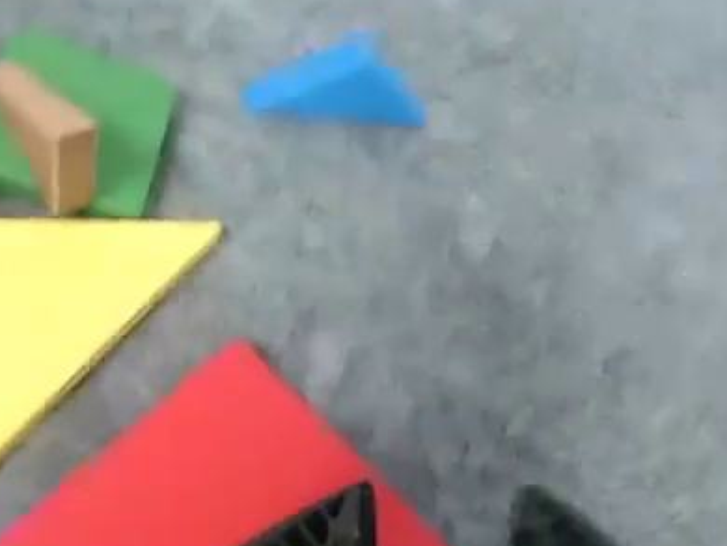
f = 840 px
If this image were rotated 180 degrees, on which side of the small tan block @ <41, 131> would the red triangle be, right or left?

left

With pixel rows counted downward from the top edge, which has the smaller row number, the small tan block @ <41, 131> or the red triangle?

the small tan block

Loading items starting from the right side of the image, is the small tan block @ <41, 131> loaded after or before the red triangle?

after

